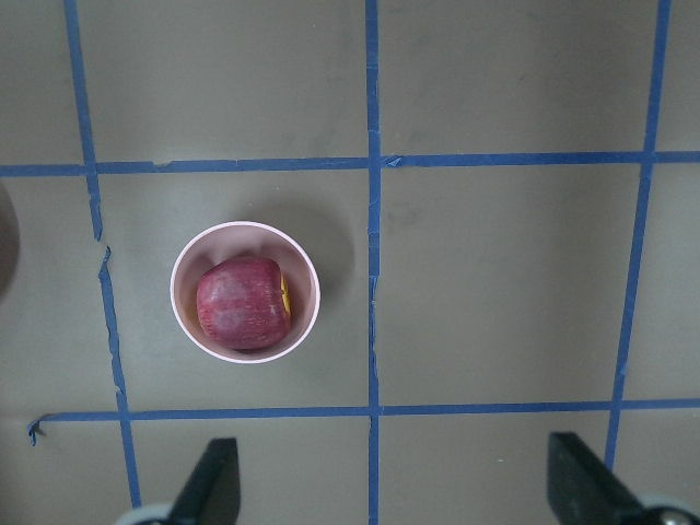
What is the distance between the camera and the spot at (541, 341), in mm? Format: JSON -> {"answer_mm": 474}
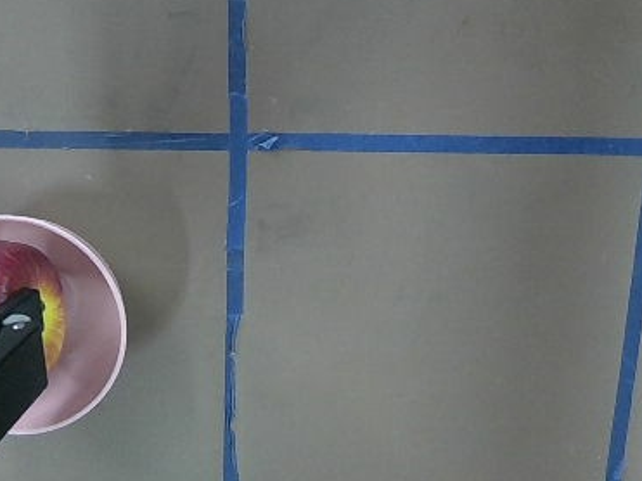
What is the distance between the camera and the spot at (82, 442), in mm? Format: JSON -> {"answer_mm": 475}
